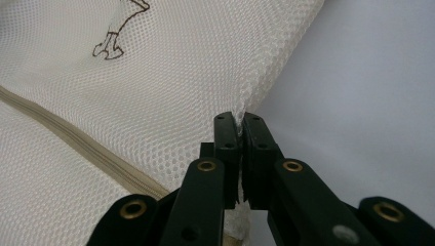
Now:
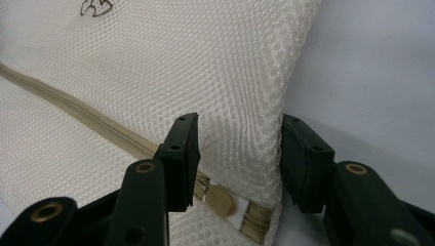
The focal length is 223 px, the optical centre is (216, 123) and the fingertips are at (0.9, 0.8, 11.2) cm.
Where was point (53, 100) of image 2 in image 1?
[47, 123]
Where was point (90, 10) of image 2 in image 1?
[103, 54]
